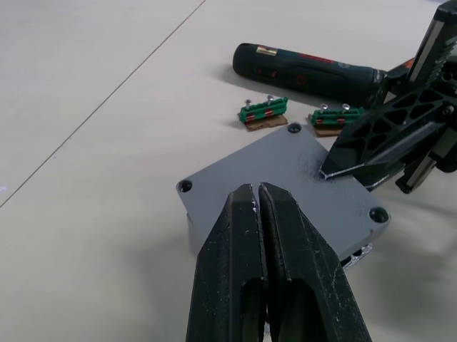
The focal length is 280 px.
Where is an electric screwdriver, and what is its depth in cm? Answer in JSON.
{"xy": [308, 74], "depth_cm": 26.9}
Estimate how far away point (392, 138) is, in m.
0.131
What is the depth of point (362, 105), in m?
0.267
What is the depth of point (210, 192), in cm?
14.2
